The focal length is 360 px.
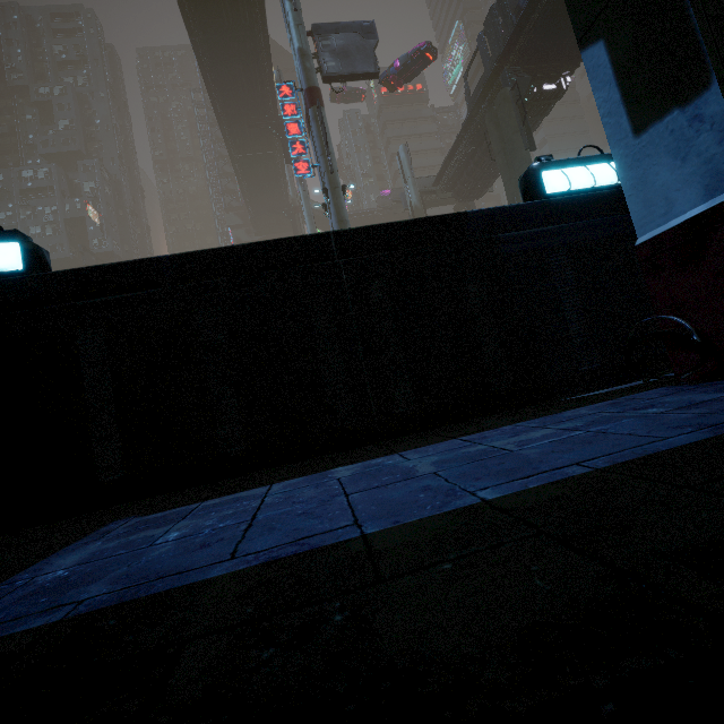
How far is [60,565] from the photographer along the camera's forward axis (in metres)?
1.52

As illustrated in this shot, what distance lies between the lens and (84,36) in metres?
60.9

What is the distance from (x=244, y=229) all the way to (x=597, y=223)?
62.7m

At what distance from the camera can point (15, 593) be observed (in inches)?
50.4

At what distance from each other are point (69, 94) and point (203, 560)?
279 ft

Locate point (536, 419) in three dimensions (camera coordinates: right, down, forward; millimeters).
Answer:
(1233, 403, 2555)

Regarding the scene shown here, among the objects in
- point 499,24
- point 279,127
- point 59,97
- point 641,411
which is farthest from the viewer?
point 59,97

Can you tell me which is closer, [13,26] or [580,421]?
[580,421]

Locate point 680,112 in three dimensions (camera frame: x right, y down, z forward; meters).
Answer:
(2.11, -1.66, 2.40)

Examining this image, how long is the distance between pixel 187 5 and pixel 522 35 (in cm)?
2256

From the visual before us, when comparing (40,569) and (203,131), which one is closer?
(40,569)

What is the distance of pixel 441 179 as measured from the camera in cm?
3212

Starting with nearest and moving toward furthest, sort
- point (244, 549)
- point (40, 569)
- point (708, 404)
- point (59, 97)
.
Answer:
point (244, 549) → point (40, 569) → point (708, 404) → point (59, 97)

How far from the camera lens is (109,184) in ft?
189

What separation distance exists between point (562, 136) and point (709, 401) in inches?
3176

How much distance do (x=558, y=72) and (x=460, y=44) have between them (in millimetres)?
72390

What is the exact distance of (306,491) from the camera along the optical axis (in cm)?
188

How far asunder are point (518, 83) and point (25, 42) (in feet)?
270

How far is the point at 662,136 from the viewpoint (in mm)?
2539

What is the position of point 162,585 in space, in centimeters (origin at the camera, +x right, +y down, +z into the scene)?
(-58, 65, 106)

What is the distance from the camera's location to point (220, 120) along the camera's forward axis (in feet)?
116

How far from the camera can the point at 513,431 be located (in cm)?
228

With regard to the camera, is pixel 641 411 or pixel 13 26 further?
pixel 13 26
